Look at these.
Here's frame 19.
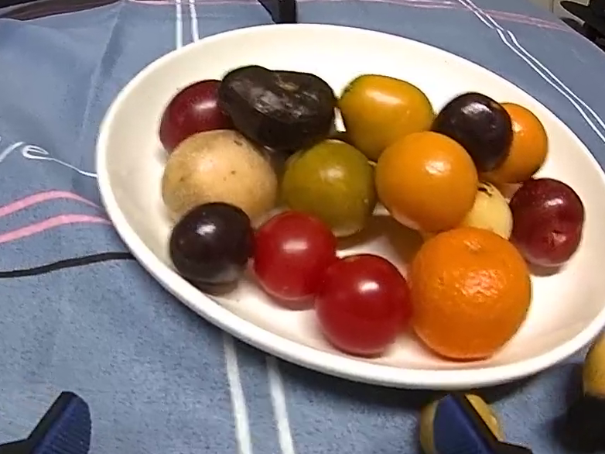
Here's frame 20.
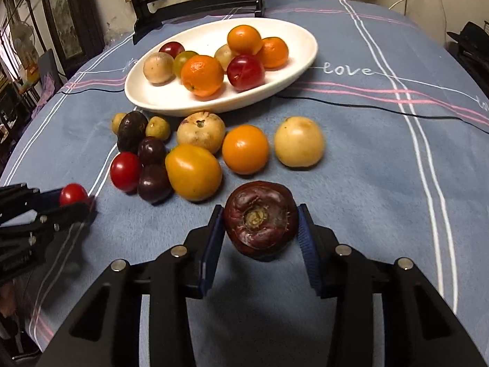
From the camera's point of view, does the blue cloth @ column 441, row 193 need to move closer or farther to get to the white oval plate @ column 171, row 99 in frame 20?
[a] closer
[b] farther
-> [b] farther
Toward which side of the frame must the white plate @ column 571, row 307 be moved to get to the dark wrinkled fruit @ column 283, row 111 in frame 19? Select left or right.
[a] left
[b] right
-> [a] left
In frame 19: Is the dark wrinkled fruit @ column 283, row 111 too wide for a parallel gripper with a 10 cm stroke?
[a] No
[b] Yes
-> [a] No
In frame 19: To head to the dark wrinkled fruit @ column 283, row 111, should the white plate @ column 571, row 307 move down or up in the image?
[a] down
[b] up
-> [b] up
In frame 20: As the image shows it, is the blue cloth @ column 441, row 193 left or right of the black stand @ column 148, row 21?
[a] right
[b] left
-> [a] right
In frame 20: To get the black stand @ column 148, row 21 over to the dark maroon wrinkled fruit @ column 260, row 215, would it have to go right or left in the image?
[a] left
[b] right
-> [b] right
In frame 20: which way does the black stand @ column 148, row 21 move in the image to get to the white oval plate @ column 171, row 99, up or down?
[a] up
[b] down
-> [b] down
